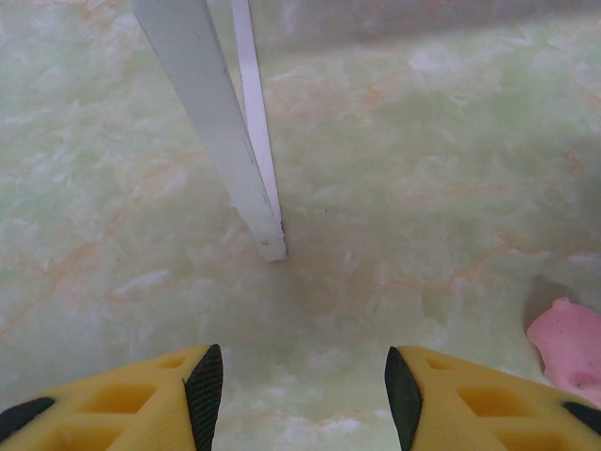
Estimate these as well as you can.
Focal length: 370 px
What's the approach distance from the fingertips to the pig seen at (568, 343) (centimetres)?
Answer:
The remaining forward travel before the fingers are even with the pig seen at (568, 343) is 5 cm.
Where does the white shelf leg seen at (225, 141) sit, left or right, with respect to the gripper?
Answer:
Relative to my fingers, the white shelf leg seen at (225, 141) is on my left.
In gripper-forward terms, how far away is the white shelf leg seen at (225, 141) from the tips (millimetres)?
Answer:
Moving straight along its axis, the tool tip reaches the level of the white shelf leg seen at (225, 141) after 23 mm.
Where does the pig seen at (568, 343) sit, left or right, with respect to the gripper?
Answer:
To grasp the pig seen at (568, 343), the jaws have to slide right.
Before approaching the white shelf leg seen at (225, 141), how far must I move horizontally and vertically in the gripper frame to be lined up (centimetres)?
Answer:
To center the white shelf leg seen at (225, 141) on the tool axis, the gripper moves 2 cm to the left and 5 cm up.
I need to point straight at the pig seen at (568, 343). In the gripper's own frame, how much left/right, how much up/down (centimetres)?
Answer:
The in-plane displacement from the gripper axis to the pig seen at (568, 343) amounts to 11 cm to the right and 5 cm down.
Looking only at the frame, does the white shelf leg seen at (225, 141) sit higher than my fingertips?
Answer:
Yes.
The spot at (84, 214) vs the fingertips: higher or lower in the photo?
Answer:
The spot at (84, 214) is higher in the photo.
